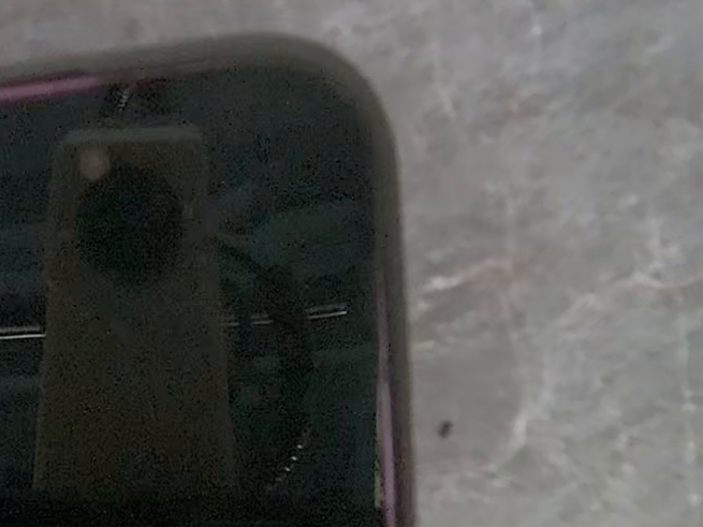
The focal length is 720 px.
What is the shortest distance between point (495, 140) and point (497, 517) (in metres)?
0.043

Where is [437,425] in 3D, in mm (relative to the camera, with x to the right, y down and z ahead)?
(10, 19, 96)

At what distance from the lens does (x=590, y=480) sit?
102 mm

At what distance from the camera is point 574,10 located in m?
0.098

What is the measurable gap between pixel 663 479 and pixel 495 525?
0.069 feet

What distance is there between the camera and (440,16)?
0.308ft

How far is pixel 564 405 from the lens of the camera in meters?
0.100

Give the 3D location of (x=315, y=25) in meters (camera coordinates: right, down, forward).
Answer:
(-0.005, -0.025, 0.089)

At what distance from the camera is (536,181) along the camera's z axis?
0.098 m

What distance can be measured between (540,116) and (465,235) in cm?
1.5

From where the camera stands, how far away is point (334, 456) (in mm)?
84

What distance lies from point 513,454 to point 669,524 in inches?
0.86

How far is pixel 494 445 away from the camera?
0.098 metres

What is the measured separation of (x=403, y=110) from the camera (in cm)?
9.3

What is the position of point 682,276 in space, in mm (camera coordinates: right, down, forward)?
(36, 3, 104)

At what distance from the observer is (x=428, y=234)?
94mm
